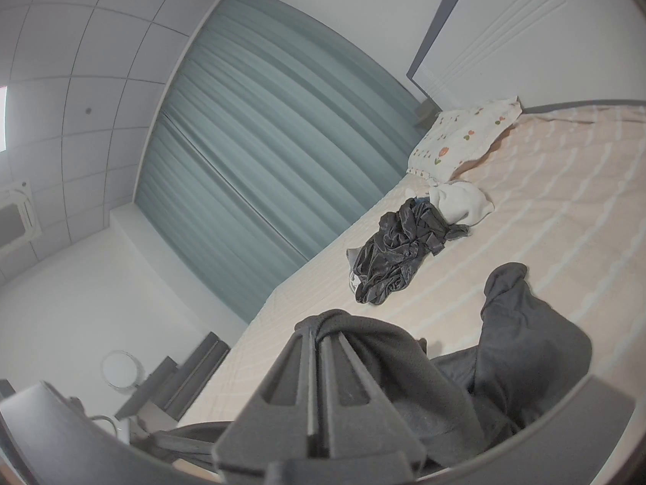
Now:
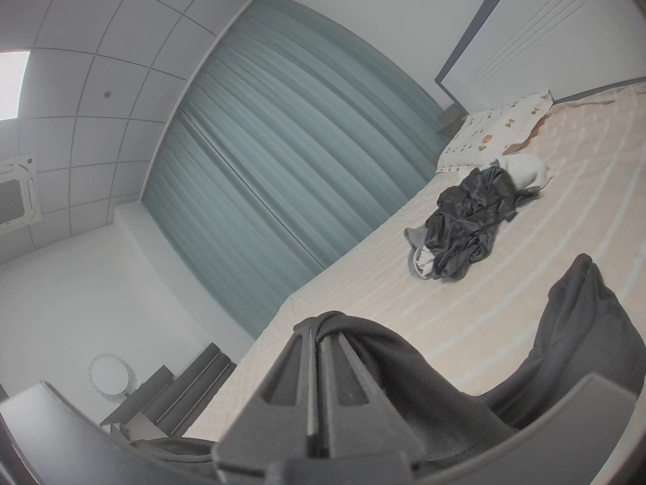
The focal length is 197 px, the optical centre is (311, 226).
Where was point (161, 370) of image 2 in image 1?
[166, 360]
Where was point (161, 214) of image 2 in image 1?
[154, 215]
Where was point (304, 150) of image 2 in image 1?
[281, 149]
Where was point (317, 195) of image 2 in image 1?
[296, 192]
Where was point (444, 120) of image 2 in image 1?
[421, 113]
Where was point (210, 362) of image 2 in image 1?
[210, 349]
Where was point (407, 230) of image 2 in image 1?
[348, 251]
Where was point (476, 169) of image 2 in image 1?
[408, 200]
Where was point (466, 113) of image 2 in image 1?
[439, 110]
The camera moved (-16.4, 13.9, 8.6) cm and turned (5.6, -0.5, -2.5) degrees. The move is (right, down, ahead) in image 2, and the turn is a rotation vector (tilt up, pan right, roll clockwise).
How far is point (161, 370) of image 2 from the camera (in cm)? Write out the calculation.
In image 1: (166, 360)
Lens distortion: too large to triangulate
Depth by eye ≈ 150.3 cm
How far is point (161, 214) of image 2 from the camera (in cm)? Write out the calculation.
In image 1: (154, 215)
Lens distortion: too large to triangulate
Depth by eye ≈ 250.5 cm
